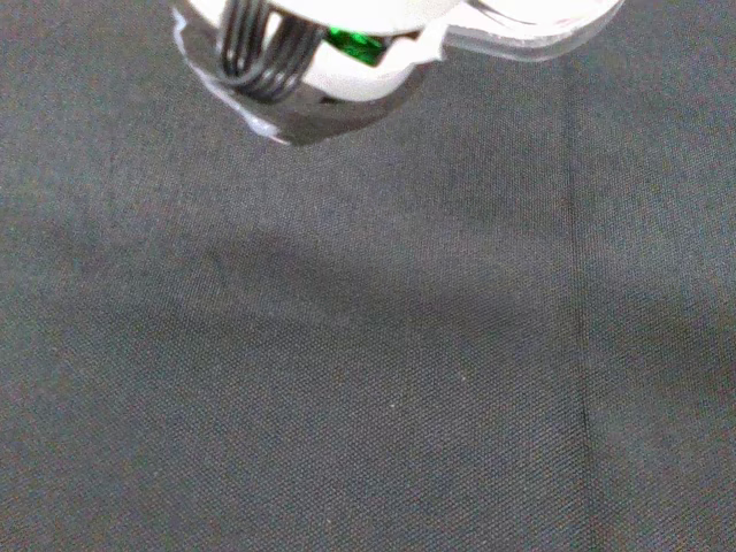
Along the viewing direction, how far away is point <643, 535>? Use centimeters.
14.7 centimeters
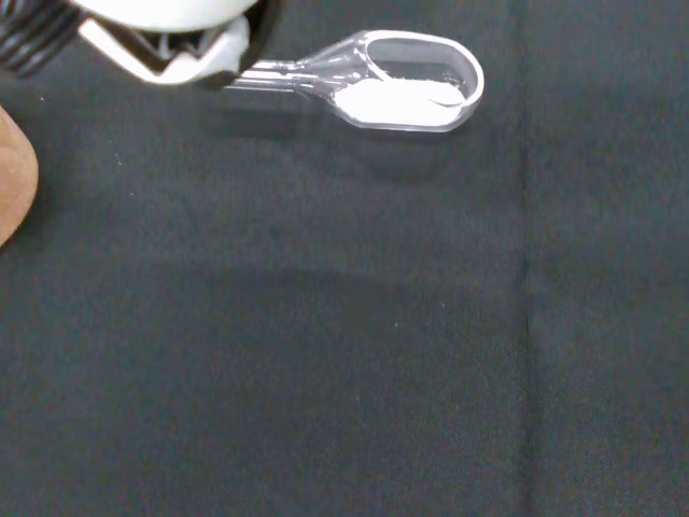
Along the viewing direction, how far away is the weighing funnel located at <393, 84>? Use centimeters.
25.7 centimeters
